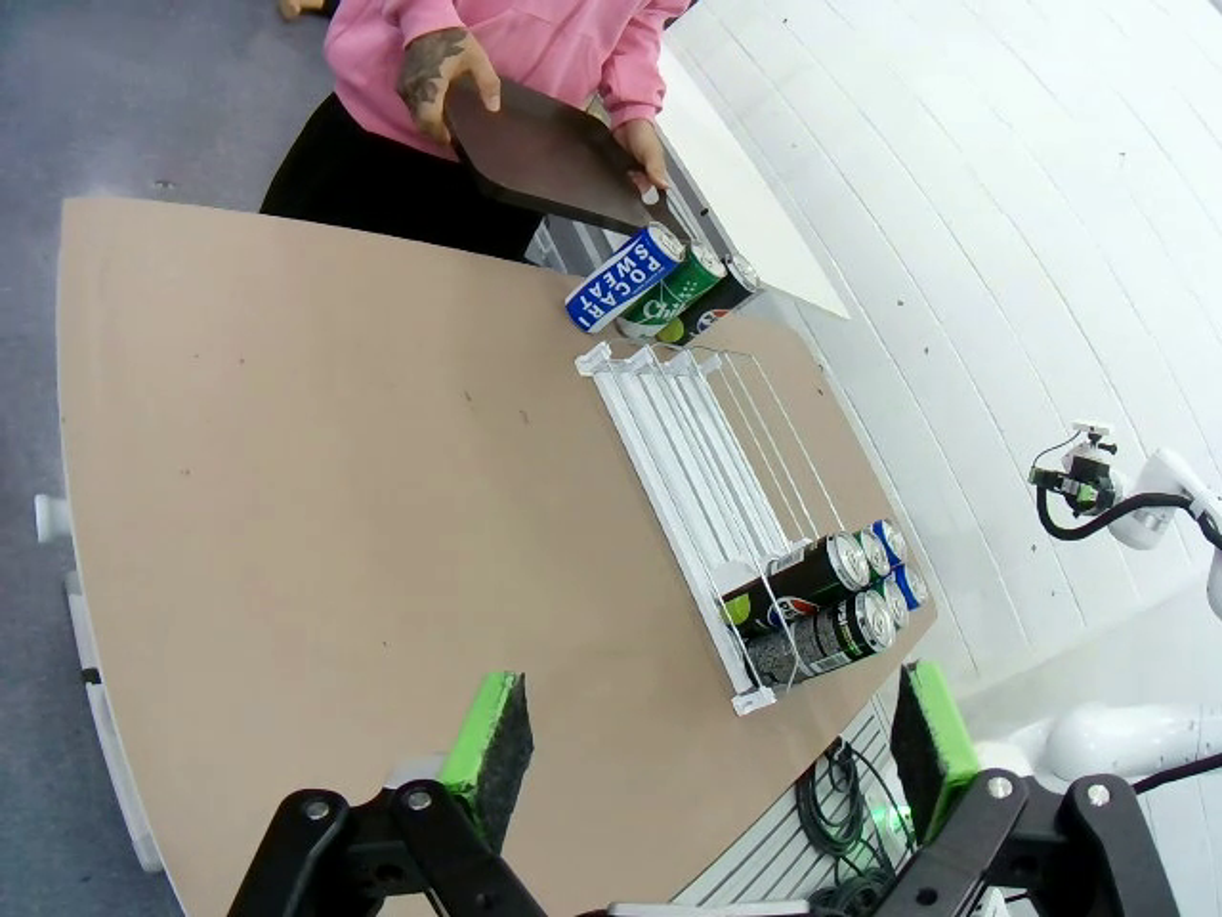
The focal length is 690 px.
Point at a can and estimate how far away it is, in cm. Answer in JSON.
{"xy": [652, 253], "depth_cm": 65.5}
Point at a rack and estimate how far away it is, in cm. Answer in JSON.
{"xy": [715, 447], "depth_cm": 79.8}
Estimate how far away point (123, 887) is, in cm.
76.2
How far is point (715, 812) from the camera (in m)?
0.53
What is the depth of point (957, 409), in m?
1.91
